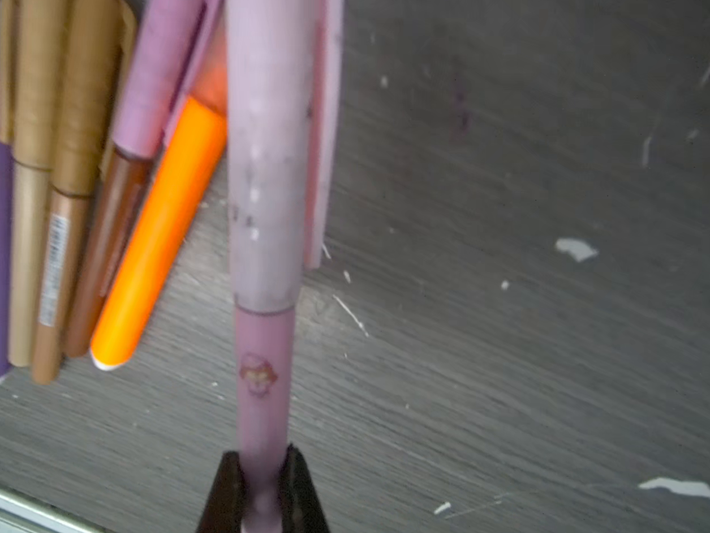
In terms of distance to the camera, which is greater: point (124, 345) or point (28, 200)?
Point (124, 345)
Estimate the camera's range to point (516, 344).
15.3 cm
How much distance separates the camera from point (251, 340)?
6.9 cm
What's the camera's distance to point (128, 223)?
11.1 cm
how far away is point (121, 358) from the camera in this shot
12.5 cm
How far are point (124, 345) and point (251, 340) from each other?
8.4 cm
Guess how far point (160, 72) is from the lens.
9.4 cm
